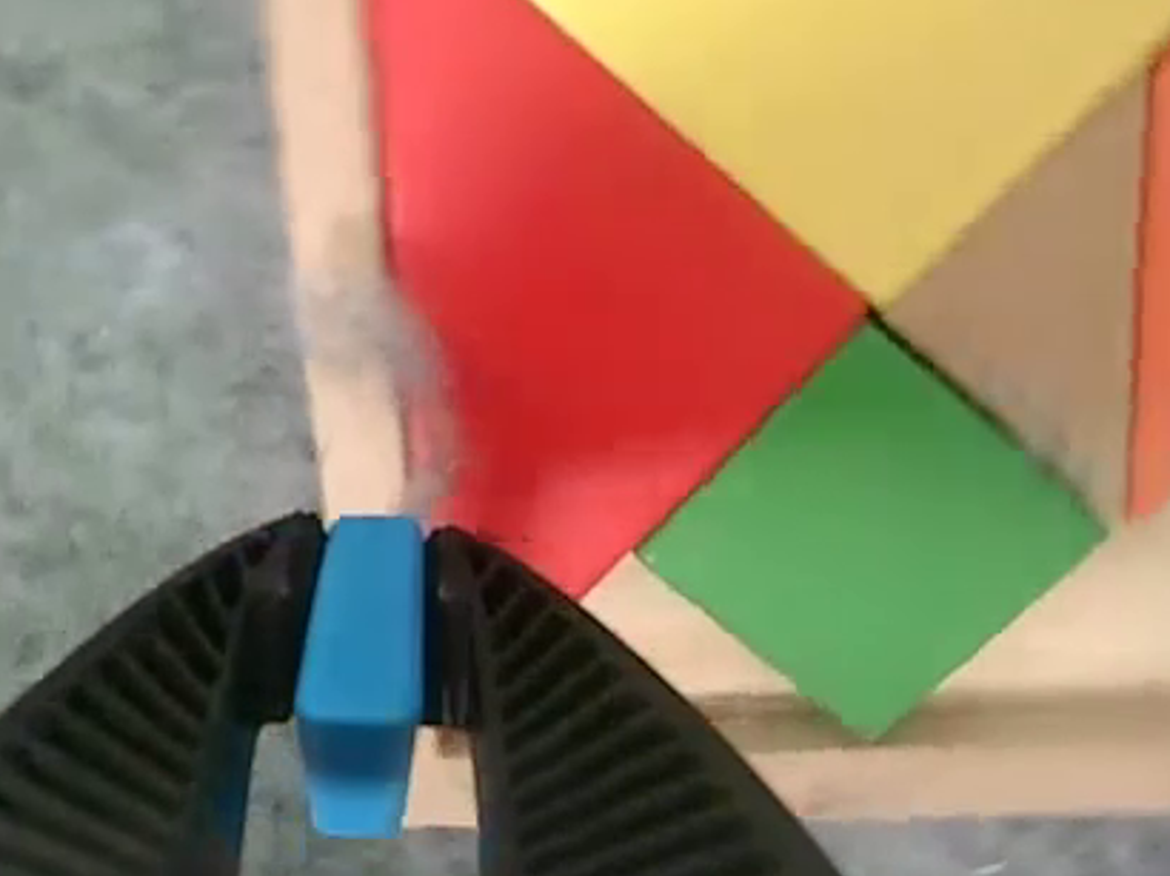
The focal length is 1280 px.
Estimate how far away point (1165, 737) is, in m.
0.147
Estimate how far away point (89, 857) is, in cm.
8.4
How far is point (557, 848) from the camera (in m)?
0.088
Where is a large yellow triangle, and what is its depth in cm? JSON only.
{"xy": [871, 1], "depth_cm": 12.4}
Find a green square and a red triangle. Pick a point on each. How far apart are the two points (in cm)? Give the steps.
Green square: pixel (877, 529), depth: about 13.8 cm
Red triangle: pixel (617, 309), depth: about 13.4 cm
Difference in the image plane: about 3.7 cm
Depth difference = 13.8 - 13.4 = 0.4 cm
Straight-line distance = sqrt(difference in the image plane^2 + depth difference^2) = sqrt(3.7^2 + 0.4^2) = 3.7 cm
